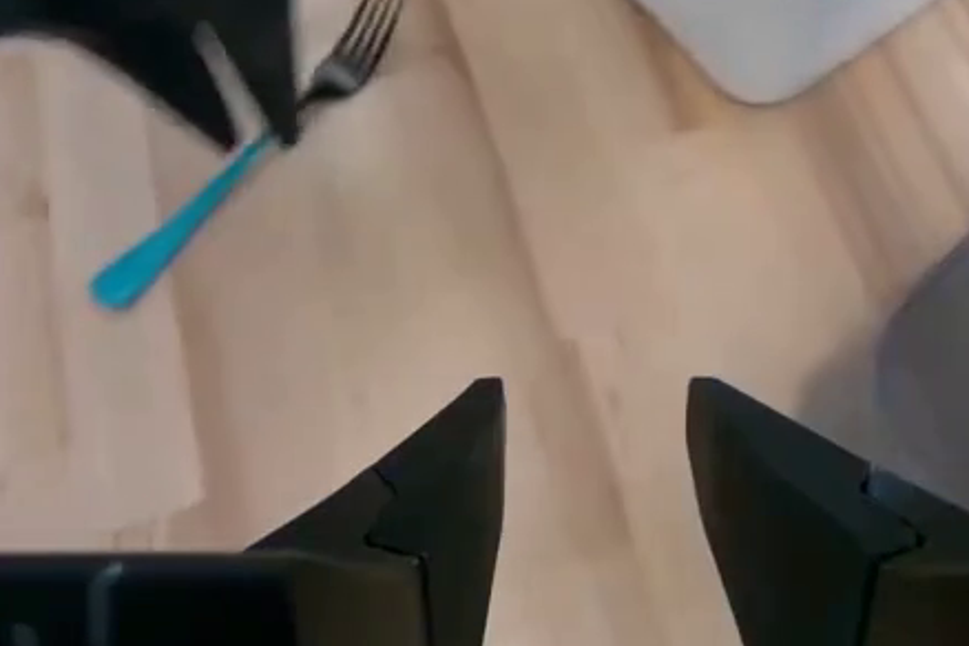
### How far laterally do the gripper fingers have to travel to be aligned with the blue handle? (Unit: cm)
Left 17.3 cm.

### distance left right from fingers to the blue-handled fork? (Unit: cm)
Left 9.5 cm.

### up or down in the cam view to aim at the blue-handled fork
Up.

